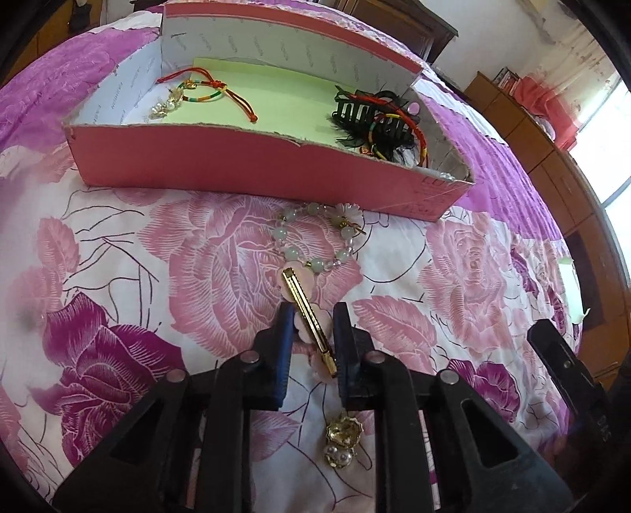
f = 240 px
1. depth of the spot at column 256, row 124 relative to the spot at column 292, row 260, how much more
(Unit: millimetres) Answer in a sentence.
The extra depth of the spot at column 256, row 124 over the spot at column 292, row 260 is 40 mm.
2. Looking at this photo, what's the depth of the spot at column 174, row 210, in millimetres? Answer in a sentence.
The spot at column 174, row 210 lies at roughly 111 mm from the camera.
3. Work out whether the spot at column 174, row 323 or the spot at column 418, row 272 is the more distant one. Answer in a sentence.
For the spot at column 174, row 323 versus the spot at column 418, row 272, the deeper object is the spot at column 418, row 272.
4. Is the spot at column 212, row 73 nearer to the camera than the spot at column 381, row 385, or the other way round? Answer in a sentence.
Of the spot at column 381, row 385 and the spot at column 212, row 73, nearest the camera position is the spot at column 381, row 385.
